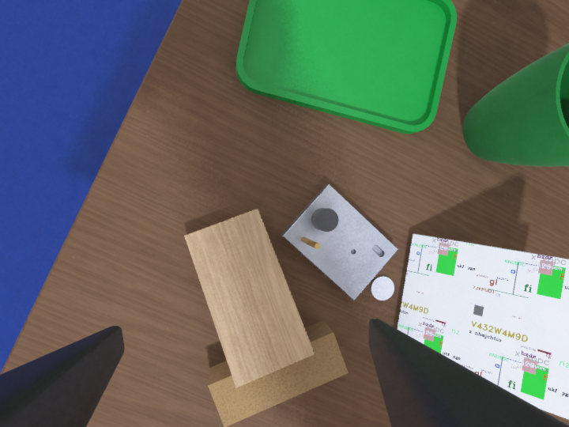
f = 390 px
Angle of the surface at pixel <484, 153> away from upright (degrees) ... 12 deg
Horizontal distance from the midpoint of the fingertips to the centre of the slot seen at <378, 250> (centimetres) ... 11 cm
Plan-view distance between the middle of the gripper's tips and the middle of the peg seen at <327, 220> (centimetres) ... 7 cm
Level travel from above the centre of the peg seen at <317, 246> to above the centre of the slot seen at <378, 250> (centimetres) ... 6 cm
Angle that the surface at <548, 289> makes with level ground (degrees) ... 46 deg
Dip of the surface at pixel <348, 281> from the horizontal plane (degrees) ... 0 deg
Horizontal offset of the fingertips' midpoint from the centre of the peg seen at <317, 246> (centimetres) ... 5 cm
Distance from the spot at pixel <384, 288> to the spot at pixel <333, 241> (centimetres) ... 6 cm
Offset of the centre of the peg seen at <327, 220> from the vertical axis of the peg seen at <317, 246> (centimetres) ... 2 cm
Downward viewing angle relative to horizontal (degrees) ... 82 deg
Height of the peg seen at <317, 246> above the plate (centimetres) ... 5 cm
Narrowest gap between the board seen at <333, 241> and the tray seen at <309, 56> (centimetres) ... 6 cm
